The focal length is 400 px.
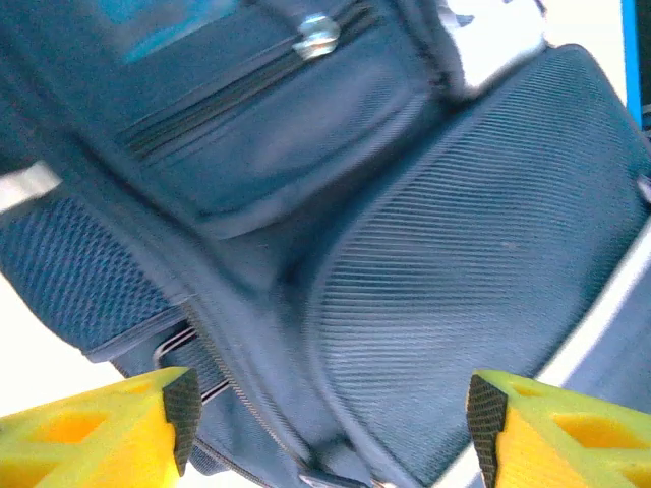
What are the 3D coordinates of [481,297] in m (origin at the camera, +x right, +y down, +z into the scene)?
(0.061, 0.021, 0.154)

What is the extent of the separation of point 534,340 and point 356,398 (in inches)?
3.07

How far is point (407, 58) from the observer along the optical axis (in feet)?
0.54

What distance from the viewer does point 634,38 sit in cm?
54.6

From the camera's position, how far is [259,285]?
0.14 metres

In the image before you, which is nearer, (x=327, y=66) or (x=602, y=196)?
(x=327, y=66)

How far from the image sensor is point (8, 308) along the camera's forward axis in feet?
0.64

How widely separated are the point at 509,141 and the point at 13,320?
250 millimetres

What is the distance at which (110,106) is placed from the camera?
0.13 metres

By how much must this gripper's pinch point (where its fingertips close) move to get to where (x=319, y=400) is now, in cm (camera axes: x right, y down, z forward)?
(-0.3, 2.3, 5.0)

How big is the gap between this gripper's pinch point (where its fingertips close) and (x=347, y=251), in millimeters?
58

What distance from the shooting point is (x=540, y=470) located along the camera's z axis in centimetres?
6.3

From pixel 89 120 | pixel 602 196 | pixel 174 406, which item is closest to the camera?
pixel 174 406

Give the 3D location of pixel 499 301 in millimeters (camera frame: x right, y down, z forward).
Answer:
(69, 23, 157)

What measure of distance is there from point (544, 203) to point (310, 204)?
0.10 meters

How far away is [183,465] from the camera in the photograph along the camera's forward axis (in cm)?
8.6

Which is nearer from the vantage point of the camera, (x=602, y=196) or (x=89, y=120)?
(x=89, y=120)

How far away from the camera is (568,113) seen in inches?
7.39

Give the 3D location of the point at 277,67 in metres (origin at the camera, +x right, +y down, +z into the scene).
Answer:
(-0.018, -0.064, 0.143)

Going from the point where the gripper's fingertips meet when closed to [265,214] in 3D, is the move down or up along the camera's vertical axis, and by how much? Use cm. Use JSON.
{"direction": "up", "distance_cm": 4.5}

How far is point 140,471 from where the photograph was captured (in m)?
0.07

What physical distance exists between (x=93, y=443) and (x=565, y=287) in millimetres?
176

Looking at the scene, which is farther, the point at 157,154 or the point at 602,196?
the point at 602,196

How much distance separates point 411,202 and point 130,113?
10.4 cm

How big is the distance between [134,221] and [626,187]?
0.22 metres

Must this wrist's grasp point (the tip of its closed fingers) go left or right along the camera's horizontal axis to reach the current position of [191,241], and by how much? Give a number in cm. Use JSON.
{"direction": "left", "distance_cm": 4.8}

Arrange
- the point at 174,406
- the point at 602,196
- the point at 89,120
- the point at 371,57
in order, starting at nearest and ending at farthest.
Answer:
the point at 174,406, the point at 89,120, the point at 371,57, the point at 602,196
